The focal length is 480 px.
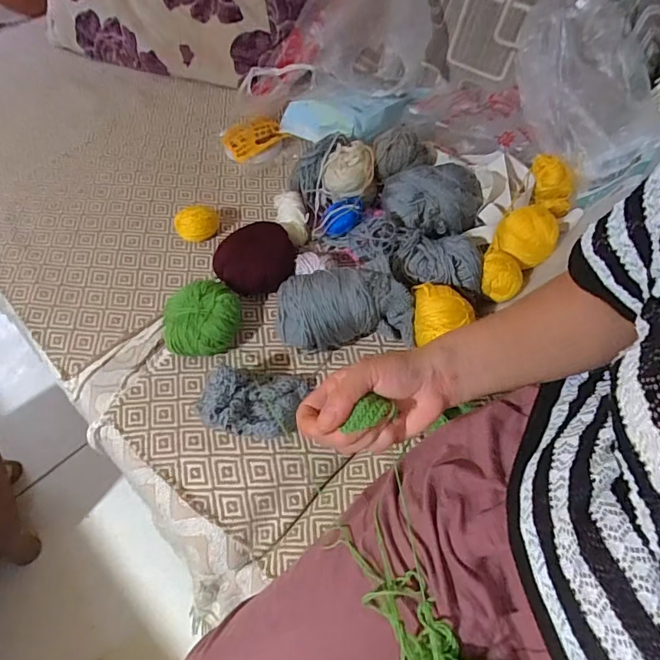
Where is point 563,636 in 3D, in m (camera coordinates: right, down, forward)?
(0.143, 0.187, 0.291)

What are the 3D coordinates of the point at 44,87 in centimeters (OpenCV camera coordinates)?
(-61.1, -51.9, 101.8)

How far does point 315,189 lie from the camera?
685 mm

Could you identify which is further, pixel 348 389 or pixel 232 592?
pixel 232 592

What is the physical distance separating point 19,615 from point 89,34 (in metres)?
1.124

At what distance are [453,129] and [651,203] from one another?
0.502 meters

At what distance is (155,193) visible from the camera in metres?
0.756

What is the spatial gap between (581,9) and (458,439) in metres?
0.598

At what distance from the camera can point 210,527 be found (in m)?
0.485

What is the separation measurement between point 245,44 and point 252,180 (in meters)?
0.341

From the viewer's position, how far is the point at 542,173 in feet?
2.152

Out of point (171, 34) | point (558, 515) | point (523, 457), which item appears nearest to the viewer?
point (558, 515)

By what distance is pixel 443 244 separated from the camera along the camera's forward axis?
0.595m

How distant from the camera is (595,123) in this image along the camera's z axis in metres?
0.623

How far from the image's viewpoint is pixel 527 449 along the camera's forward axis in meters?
0.390

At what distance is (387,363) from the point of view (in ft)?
1.146

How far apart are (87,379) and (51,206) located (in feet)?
1.101

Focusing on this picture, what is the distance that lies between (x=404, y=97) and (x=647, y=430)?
0.717 metres

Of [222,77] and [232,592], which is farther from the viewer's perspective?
[222,77]

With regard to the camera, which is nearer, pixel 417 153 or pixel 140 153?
pixel 417 153

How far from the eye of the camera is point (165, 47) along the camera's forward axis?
0.952 m

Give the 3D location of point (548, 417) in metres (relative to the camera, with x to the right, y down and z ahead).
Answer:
(0.185, 0.074, 0.403)

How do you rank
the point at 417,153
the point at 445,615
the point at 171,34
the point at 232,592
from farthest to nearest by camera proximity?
the point at 171,34 > the point at 417,153 > the point at 232,592 > the point at 445,615
